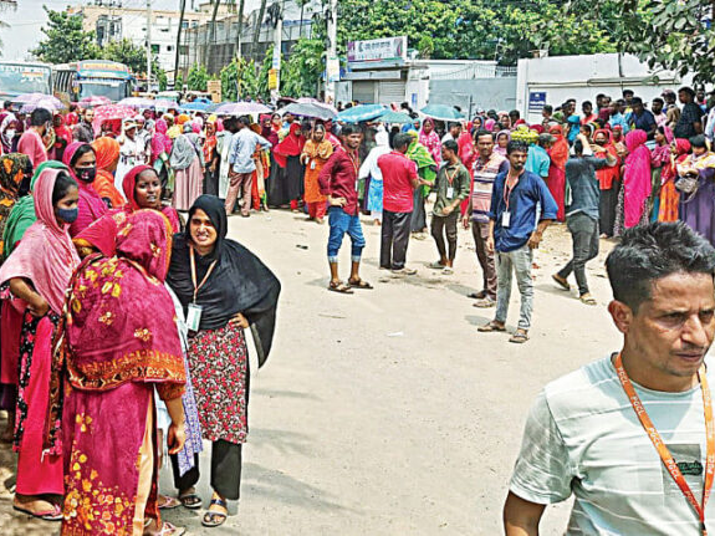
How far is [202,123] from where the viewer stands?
63.1 feet

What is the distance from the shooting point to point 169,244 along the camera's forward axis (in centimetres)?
408

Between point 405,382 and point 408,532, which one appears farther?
point 405,382

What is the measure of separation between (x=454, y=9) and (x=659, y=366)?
3898 centimetres

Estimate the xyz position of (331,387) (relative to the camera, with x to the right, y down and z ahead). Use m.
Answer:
(-0.20, 0.90, 7.12)

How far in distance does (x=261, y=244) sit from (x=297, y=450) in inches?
314

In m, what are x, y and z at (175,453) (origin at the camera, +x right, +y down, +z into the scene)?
(-0.79, 0.81, 4.10)

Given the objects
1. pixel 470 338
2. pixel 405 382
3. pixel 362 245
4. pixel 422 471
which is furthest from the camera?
pixel 362 245

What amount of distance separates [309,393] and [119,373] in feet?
11.4

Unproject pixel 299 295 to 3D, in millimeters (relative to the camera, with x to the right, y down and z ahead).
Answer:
(-635, 297, 10278)

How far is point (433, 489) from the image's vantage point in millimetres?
5320

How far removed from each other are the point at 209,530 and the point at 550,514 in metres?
1.81

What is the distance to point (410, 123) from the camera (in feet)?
57.8

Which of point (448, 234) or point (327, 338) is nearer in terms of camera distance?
point (327, 338)

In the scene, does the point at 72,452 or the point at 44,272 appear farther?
the point at 44,272

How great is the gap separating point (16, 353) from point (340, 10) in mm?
38608

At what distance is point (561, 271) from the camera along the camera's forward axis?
10.9m

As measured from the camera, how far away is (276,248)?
1328 cm

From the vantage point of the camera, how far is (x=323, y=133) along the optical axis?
15.9m

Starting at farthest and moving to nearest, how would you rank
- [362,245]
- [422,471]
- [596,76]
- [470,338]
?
1. [596,76]
2. [362,245]
3. [470,338]
4. [422,471]

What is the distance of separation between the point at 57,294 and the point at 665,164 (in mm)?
10341

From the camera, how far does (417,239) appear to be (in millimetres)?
14531

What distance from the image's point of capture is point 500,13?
39211 mm
